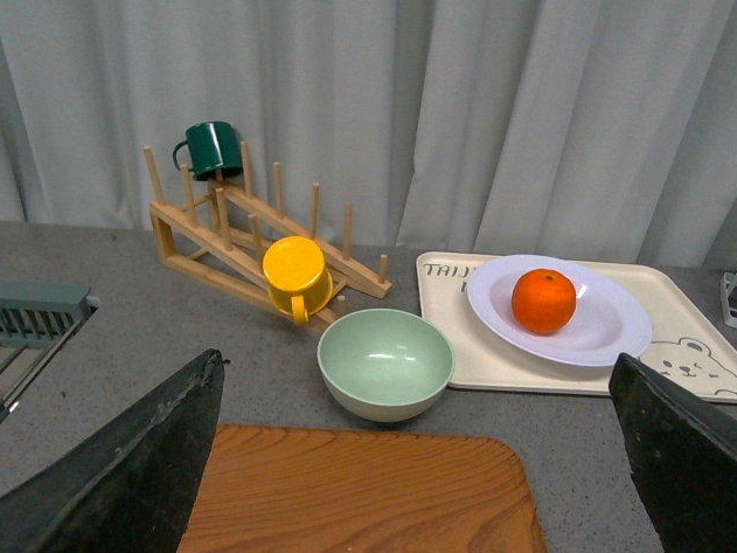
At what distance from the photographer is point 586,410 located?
487 mm

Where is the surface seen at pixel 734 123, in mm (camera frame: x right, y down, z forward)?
(509, -213, 645)

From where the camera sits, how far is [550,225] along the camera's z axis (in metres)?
0.732

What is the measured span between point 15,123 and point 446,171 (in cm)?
63.2

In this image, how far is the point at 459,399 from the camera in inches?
19.22

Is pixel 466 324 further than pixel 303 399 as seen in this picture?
Yes

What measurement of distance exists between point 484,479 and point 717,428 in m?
0.360

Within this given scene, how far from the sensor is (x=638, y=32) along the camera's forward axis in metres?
0.579

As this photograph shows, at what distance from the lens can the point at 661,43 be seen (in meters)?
0.588

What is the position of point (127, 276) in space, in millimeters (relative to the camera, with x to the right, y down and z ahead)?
(-334, 0, 646)

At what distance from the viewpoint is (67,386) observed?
47.2 cm

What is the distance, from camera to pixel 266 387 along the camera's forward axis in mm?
485

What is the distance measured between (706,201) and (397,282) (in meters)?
0.491

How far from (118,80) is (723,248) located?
963mm

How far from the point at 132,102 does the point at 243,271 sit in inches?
12.02

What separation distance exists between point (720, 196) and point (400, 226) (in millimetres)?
486

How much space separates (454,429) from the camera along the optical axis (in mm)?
452

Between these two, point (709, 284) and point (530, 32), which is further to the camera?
point (709, 284)

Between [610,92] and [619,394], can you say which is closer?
[619,394]

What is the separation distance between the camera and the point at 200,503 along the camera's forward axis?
36.4 cm

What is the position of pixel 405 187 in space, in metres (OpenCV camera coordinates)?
(0.057, -0.136, 0.715)

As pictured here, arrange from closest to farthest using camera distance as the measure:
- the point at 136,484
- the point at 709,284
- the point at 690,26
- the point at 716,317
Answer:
the point at 136,484 < the point at 690,26 < the point at 716,317 < the point at 709,284

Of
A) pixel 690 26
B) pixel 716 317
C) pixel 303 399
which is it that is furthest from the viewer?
pixel 716 317
